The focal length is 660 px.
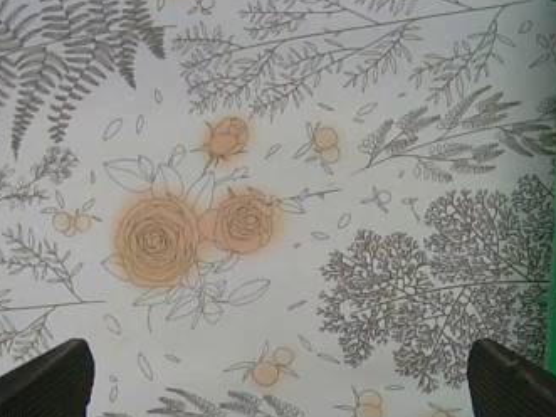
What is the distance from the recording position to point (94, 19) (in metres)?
0.32

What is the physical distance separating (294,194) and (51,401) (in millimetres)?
185

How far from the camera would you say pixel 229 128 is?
0.30 m

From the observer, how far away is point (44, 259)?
1.017 feet

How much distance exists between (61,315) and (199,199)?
0.277ft

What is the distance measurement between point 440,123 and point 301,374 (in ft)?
0.41

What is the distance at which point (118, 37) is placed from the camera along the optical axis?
0.32 metres

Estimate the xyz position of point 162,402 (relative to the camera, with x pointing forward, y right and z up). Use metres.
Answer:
(0.290, -0.052, -0.087)

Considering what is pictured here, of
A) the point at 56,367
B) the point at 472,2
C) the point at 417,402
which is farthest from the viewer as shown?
the point at 472,2

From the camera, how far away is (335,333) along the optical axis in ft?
0.92

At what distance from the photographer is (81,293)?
0.30 m

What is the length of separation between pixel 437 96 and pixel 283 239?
91 mm

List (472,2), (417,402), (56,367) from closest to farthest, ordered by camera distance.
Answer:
(56,367) → (417,402) → (472,2)

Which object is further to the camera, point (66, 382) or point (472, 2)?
point (472, 2)

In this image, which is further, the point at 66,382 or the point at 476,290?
the point at 476,290

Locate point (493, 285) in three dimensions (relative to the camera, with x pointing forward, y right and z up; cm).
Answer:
(27.3, 9.0, -3.2)

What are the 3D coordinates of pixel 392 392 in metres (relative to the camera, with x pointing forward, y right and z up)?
(0.274, 0.048, -0.078)

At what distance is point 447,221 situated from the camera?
0.921ft

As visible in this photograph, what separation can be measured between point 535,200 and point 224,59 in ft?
0.49

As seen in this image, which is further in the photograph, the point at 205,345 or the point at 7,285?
the point at 7,285

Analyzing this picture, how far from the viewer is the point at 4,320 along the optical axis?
1.014ft

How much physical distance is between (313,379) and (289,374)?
0.01 metres

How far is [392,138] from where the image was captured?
290 millimetres
